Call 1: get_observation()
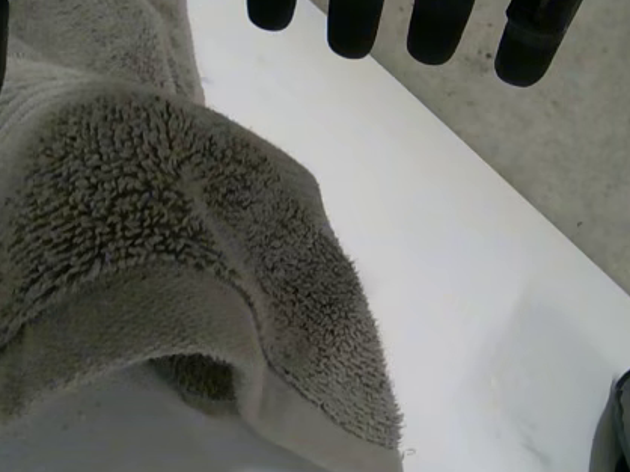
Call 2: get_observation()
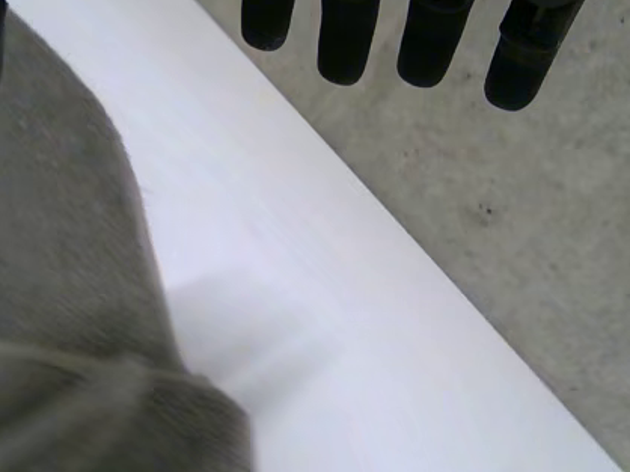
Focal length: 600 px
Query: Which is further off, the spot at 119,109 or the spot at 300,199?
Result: the spot at 300,199
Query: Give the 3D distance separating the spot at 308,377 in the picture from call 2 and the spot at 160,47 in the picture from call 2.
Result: approx. 364 millimeters
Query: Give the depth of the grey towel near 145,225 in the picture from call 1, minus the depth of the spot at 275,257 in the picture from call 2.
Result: -327 millimeters
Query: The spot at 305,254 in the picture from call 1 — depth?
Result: approx. 182 millimeters
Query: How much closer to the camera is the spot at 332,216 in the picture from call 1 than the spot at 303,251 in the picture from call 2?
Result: 128 millimeters
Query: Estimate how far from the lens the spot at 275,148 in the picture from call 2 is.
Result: approx. 580 millimeters
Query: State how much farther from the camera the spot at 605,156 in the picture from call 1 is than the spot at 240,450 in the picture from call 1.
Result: approx. 428 millimeters
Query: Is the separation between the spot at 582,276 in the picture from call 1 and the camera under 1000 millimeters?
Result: yes
